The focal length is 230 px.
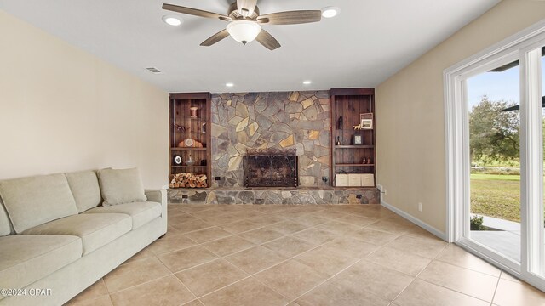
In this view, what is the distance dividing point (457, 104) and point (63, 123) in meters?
4.92

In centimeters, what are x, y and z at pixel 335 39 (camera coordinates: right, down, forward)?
(79, -142, 291)

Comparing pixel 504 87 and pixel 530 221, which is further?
pixel 504 87

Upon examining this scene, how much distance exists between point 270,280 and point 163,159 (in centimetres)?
412

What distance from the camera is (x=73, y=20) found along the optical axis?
245cm

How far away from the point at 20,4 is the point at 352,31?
3313mm

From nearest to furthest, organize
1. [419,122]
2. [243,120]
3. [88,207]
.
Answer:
[88,207] → [419,122] → [243,120]

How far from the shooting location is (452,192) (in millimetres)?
2941

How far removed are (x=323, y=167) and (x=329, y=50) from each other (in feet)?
9.42

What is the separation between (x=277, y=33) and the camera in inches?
108

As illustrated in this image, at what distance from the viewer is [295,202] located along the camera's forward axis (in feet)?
16.7

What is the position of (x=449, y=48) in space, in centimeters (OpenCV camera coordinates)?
(221, -132, 292)

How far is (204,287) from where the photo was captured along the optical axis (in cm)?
204

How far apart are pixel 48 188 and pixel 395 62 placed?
15.6 feet

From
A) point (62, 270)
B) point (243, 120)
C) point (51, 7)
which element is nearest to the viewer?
point (62, 270)

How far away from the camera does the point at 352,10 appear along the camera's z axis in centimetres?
231

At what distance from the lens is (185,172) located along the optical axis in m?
5.74

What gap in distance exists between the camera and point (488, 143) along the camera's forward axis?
8.59ft

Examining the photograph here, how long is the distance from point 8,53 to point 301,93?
461 cm

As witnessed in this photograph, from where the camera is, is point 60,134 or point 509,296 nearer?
point 509,296

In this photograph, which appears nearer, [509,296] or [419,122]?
[509,296]

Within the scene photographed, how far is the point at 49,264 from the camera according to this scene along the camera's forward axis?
66.2 inches

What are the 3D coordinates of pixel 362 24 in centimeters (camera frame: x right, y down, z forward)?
(98, -141, 256)
